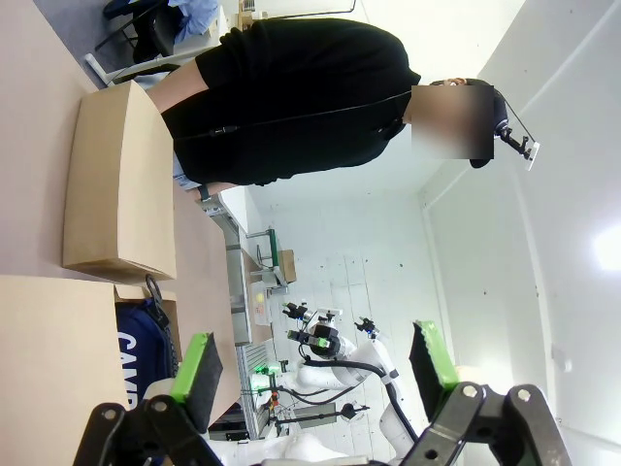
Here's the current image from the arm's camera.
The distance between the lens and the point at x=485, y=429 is 0.09 m.
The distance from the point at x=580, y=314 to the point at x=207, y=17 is 2.68 m.
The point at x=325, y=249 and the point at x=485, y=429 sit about 3.71 m from each other.
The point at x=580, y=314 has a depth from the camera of 1.66 m.
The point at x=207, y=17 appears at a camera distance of 1.49 m.
